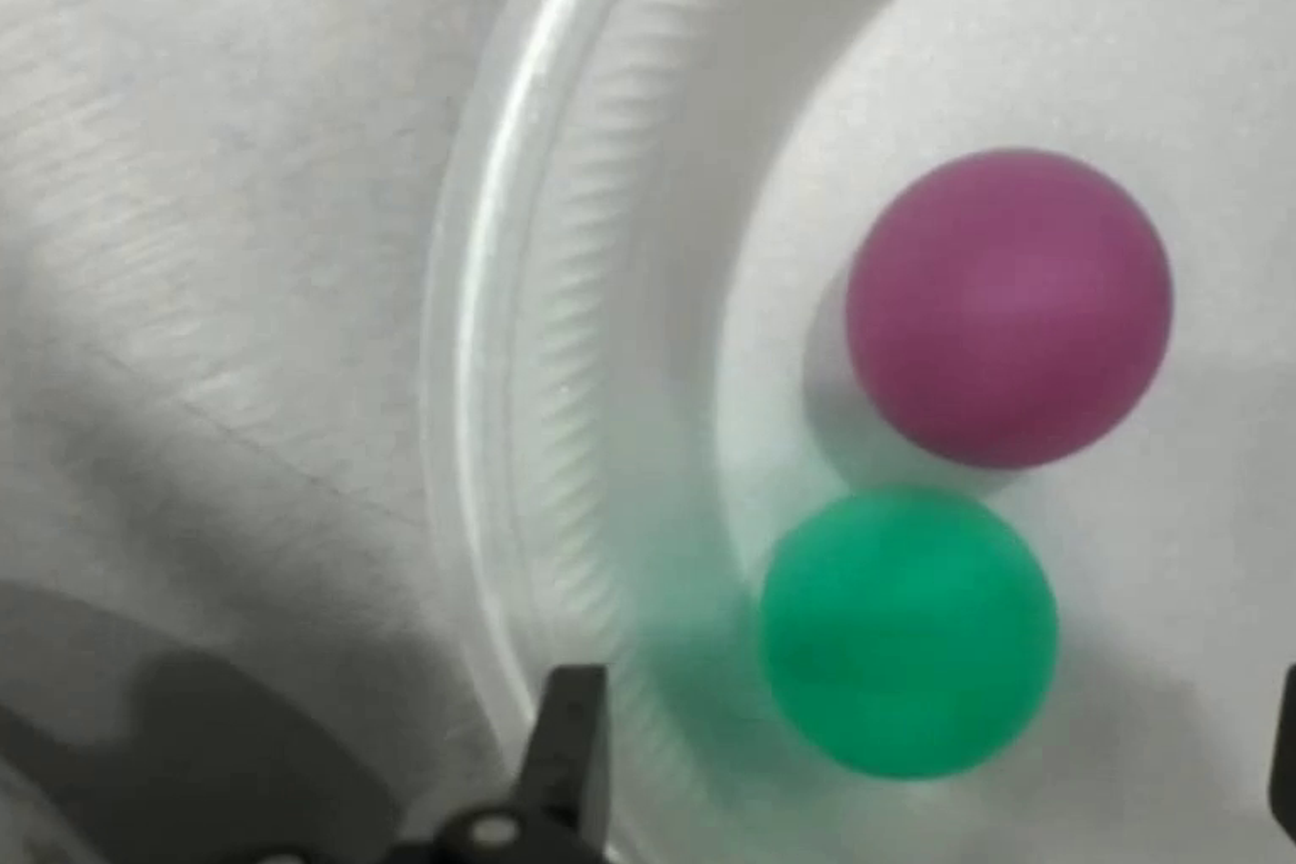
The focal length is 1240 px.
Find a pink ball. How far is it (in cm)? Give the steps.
Location: (1009, 283)
Edges: (846, 309), (1171, 309)
Size in pixels = 1171 - 846 = 325 px
Actual size: about 4.0 cm
Distance = focal length * actual size / size in pixels = 1240 * 4.0 / 325 = 15.3 cm
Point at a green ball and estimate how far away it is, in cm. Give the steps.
Location: (912, 612)
Edges: (762, 634), (1056, 634)
Size in pixels = 1056 - 762 = 294 px
Actual size: about 4.0 cm
Distance = focal length * actual size / size in pixels = 1240 * 4.0 / 294 = 16.9 cm
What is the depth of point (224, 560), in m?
0.190
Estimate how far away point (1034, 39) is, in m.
0.170
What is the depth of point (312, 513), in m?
0.188
